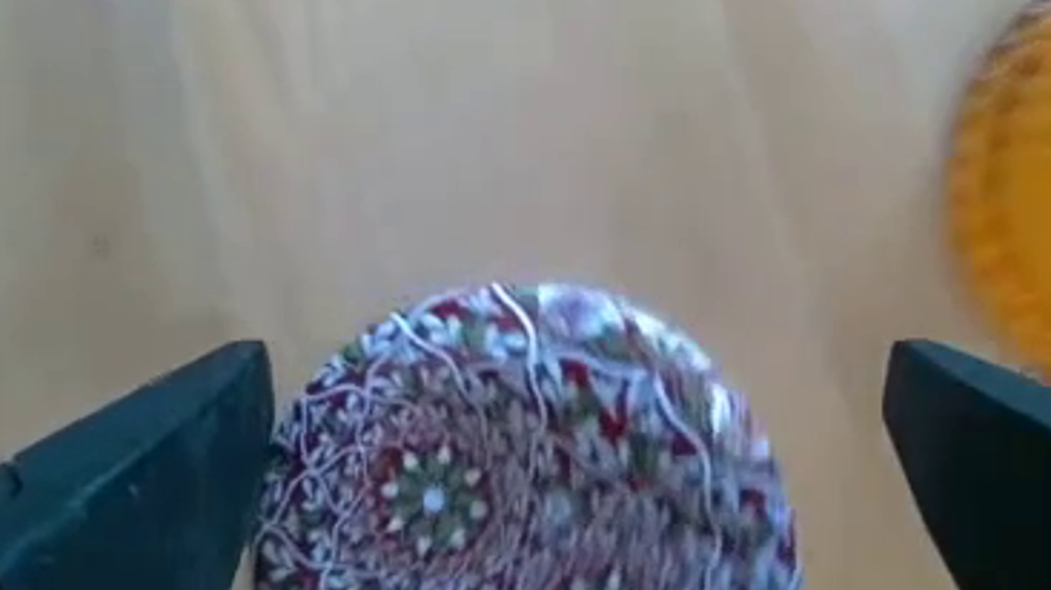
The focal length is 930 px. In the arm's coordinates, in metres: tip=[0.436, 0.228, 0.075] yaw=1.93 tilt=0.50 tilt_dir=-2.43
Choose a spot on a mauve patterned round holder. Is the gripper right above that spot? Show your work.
Mauve patterned round holder: pixel (531, 511)
Spot straight below the gripper: (599, 371)
Error right in the picture ≈ -0.008 m
Error up in the picture ≈ -0.015 m
Picture right, in the arm's axes = (cos(yaw), sin(yaw)) = (cos(1.93), sin(1.93)) = (-0.352, 0.936)
Picture up, in the arm's axes = (-sin(yaw), cos(yaw)) = (-0.936, -0.352)
Move = error right × picture right + error up × picture up = -0.008 × (-0.352, 0.936) + (-0.015) × (-0.936, -0.352) = (0.017, -0.002) m
Target = tip + move = (0.436, 0.228) + (0.017, -0.002) = (0.453, 0.226) m
Distance to move = √(0.017² + (-0.002)²) = 0.017 m
Lined up (within 0.02 m)? 0.017 < 0.02, so yes
